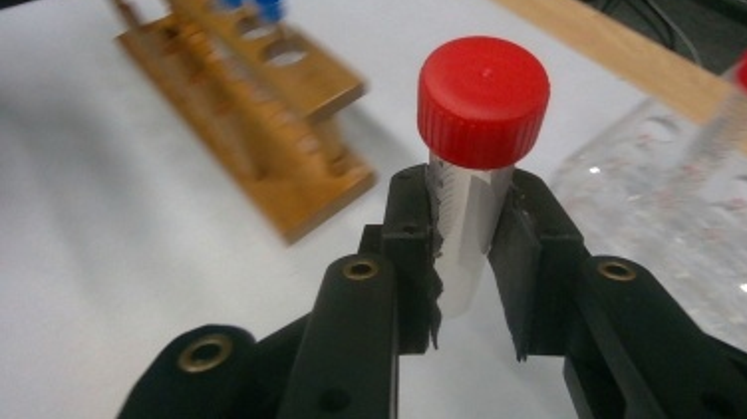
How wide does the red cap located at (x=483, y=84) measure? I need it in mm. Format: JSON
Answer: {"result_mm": 17}
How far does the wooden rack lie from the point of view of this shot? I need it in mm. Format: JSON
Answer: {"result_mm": 297}
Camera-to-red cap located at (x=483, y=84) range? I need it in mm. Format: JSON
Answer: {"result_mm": 61}
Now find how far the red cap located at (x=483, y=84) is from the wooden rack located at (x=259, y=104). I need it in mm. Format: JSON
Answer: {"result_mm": 268}
